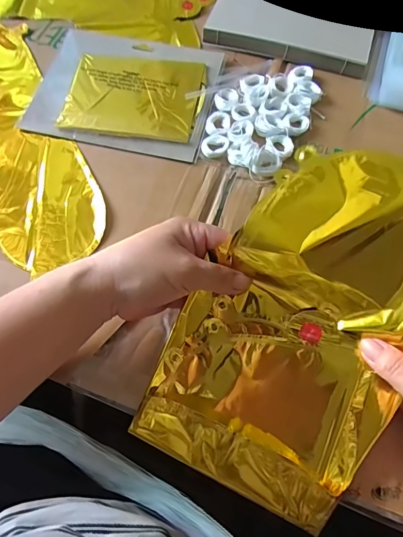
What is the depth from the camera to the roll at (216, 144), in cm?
40.3
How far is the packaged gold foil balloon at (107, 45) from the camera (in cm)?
44.1
